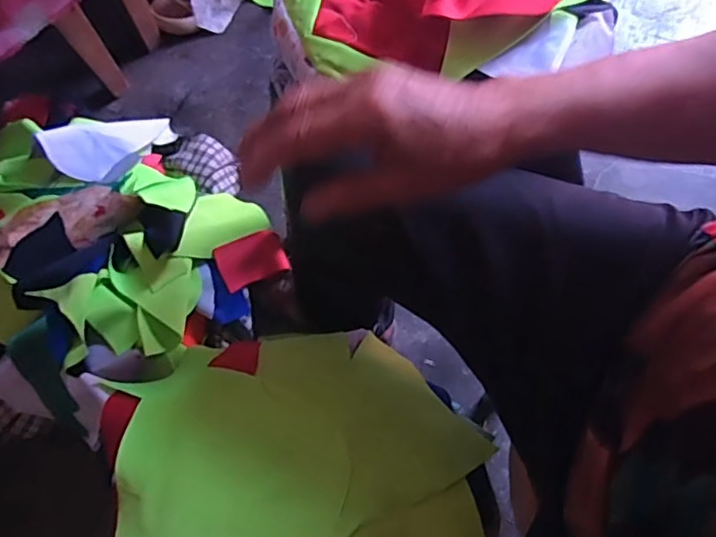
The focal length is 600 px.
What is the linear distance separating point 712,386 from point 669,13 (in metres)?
1.01

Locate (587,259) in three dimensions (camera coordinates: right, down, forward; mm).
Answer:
(162, -6, 414)

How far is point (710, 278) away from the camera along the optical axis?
1.245 feet

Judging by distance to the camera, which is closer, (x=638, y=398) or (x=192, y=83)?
(x=638, y=398)

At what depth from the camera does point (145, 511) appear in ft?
1.61

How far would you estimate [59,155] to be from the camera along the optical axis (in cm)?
80.1

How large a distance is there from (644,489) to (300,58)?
413 millimetres

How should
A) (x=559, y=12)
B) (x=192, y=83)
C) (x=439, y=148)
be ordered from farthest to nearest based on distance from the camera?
1. (x=192, y=83)
2. (x=559, y=12)
3. (x=439, y=148)

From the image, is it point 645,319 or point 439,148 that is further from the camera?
point 645,319

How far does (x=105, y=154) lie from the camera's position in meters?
0.84

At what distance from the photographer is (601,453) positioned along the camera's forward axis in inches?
13.87

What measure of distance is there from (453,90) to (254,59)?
819 mm

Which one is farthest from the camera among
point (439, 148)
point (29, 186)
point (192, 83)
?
point (192, 83)

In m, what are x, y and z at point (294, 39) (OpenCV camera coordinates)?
(-0.054, -0.198, 0.520)

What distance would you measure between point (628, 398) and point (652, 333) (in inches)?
1.87

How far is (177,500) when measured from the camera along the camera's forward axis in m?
0.48

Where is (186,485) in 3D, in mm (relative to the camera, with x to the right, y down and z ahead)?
(-136, 173, 484)

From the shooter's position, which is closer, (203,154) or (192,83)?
(203,154)

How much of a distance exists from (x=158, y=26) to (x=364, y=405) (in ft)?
2.72

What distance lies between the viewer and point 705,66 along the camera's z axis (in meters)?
0.32

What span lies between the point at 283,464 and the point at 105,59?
74.5cm

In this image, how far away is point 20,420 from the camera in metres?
0.79

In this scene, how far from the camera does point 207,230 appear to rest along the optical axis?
0.79 meters
